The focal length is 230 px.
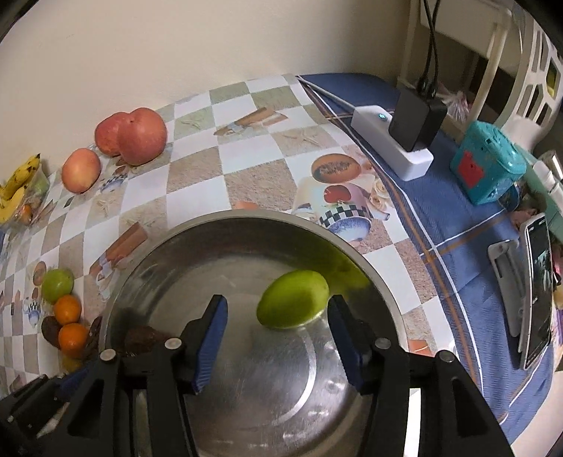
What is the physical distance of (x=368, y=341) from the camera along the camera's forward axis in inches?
2.92

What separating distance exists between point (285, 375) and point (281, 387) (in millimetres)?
11

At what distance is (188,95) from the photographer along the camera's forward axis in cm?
35.1

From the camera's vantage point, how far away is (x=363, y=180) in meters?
0.218

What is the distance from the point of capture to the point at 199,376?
2.43 inches

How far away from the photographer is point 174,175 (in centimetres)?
24.1

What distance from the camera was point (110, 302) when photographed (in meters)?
0.144

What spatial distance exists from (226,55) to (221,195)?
0.970 ft

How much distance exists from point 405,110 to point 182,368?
0.878ft

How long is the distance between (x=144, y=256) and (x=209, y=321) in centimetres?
11.2

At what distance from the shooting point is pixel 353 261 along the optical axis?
0.155 m

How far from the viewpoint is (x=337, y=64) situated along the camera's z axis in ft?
1.229

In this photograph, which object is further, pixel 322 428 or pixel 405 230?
pixel 405 230

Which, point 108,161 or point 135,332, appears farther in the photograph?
point 108,161

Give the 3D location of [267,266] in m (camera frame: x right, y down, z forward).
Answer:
(-0.011, 0.031, 0.186)

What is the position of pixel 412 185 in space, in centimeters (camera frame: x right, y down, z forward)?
(14.9, -5.1, 22.7)

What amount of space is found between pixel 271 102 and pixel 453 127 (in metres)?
0.327

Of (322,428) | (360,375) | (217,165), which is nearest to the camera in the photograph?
(360,375)

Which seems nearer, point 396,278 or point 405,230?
point 396,278

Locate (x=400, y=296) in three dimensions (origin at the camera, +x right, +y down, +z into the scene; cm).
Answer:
(10.1, 5.5, 16.8)

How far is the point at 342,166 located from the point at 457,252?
0.150 metres

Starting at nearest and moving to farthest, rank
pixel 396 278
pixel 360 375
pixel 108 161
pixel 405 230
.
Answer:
1. pixel 360 375
2. pixel 396 278
3. pixel 405 230
4. pixel 108 161

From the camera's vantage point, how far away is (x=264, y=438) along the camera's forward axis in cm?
11.7
